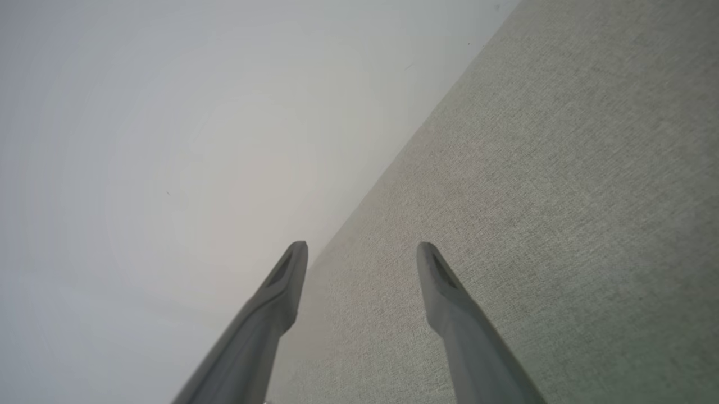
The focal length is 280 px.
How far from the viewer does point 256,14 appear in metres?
0.445

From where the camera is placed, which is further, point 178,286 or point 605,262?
point 178,286

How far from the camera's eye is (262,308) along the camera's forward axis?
0.076m

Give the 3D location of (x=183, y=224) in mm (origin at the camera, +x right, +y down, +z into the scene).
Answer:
(-452, 57, 711)

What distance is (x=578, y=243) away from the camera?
140 millimetres

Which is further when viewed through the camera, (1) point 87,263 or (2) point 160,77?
(1) point 87,263

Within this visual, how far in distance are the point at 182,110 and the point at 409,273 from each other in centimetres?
54.8

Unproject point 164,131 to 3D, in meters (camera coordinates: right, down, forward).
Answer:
(-0.401, -0.147, 0.565)

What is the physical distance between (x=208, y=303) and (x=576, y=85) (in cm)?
105.6

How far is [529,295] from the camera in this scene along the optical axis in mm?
150

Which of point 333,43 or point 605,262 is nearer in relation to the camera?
point 605,262

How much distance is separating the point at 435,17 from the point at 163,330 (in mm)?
1290

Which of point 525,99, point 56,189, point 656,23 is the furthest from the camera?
point 56,189

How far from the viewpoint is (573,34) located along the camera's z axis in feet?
0.646

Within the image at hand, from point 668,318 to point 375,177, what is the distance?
0.542 meters

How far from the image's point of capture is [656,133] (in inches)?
5.01

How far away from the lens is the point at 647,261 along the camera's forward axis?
11.5 cm

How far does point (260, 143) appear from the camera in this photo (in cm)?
58.1

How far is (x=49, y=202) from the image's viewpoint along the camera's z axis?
61.4 cm

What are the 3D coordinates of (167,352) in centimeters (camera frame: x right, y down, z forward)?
(-77.0, 59.9, 109.5)

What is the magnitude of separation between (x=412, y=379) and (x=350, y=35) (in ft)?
1.608

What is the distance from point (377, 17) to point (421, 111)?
0.180 m

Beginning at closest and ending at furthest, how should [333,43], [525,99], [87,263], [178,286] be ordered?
1. [525,99]
2. [333,43]
3. [87,263]
4. [178,286]
